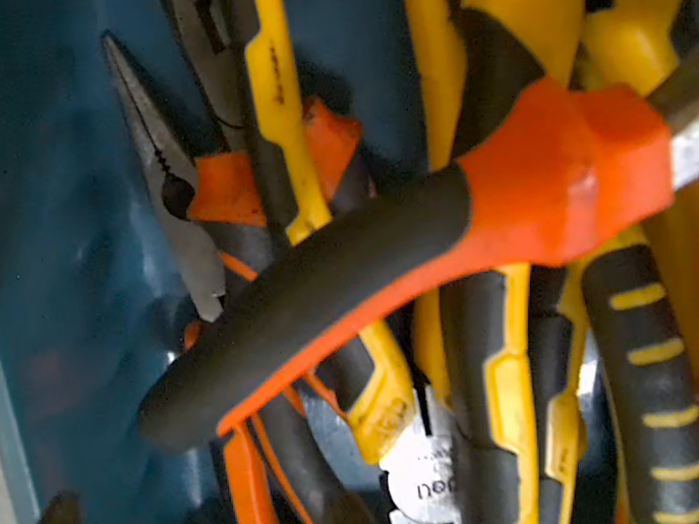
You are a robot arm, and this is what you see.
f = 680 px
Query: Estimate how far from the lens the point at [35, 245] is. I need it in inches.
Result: ~5.0 in
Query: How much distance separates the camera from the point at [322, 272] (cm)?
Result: ~11.4 cm
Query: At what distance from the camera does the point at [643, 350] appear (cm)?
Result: ~13.5 cm
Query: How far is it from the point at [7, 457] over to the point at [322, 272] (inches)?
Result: ~2.7 in
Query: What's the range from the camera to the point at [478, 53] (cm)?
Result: ~12.4 cm
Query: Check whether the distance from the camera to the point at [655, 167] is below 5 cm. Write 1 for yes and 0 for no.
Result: 0
